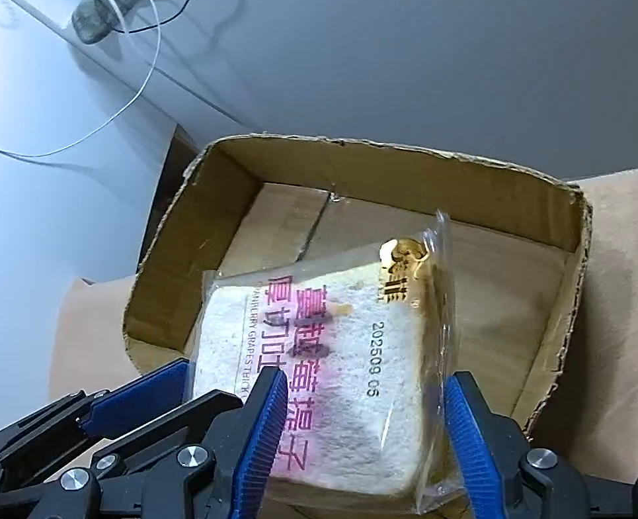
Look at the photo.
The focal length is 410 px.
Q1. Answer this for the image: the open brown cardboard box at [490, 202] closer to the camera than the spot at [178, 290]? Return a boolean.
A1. True

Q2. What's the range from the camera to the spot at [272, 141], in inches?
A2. 9.9 in

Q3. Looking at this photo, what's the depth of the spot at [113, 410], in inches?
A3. 5.9 in

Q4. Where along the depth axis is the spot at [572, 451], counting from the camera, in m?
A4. 0.153 m

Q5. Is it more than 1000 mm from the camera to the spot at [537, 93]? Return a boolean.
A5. False

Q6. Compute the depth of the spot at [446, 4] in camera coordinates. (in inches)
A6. 18.3 in

